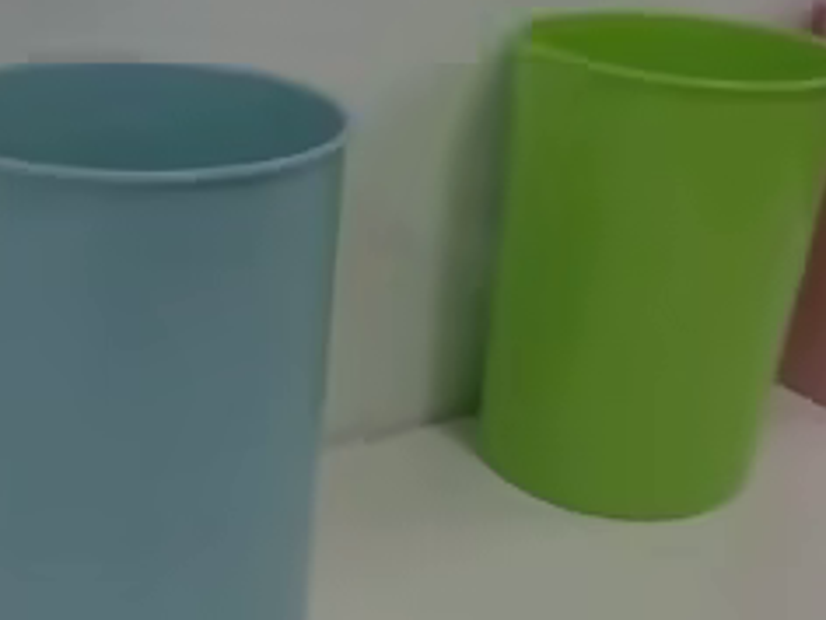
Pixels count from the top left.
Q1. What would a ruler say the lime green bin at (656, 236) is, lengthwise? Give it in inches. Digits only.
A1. 10.5

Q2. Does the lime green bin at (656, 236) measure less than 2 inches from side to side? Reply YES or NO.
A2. NO

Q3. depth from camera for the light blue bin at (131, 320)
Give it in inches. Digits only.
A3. 18.2

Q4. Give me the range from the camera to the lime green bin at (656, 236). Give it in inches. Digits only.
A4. 24.9

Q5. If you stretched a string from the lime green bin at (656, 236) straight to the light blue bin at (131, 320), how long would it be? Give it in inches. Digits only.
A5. 11.3

